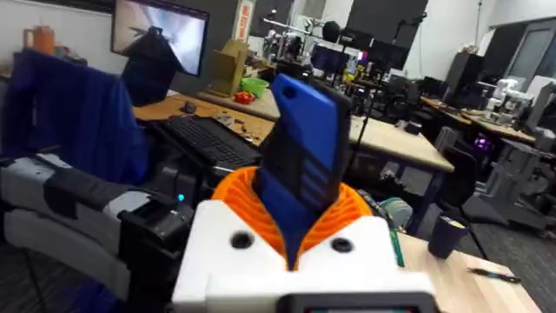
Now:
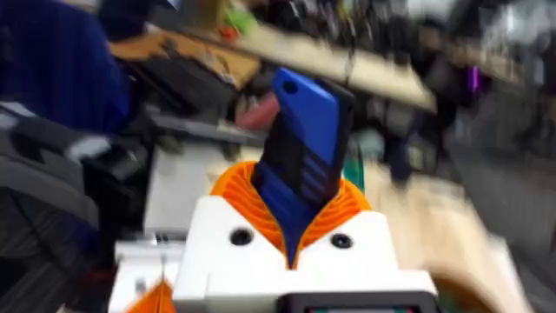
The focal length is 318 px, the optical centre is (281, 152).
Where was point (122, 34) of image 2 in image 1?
[144, 100]
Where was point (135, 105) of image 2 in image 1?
[152, 168]
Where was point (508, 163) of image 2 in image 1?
[531, 227]
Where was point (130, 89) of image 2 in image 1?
[149, 152]
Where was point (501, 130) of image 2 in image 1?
[517, 193]
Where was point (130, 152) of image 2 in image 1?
[172, 209]
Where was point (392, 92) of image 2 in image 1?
[404, 152]
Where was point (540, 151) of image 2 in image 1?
out of view
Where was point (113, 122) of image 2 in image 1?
[129, 182]
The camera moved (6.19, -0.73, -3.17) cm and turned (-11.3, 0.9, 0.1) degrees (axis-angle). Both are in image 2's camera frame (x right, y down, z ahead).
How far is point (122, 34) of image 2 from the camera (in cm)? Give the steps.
Match in image 1: (144, 100)
Lens distortion: small
With the camera's turn undone = (144, 100) rotated by (11.3, -0.9, -0.1) degrees = (130, 32)
Parallax in x = 130 − 122 = 8 px, too small to triangulate
Depth by eye ≈ 166.2 cm
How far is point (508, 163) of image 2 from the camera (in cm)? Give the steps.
Match in image 1: (531, 227)
Lens distortion: small
With the camera's turn undone = (531, 227) rotated by (11.3, -0.9, -0.1) degrees = (517, 162)
Parallax in x = 517 − 508 = 9 px, too small to triangulate
Depth by eye ≈ 312.2 cm
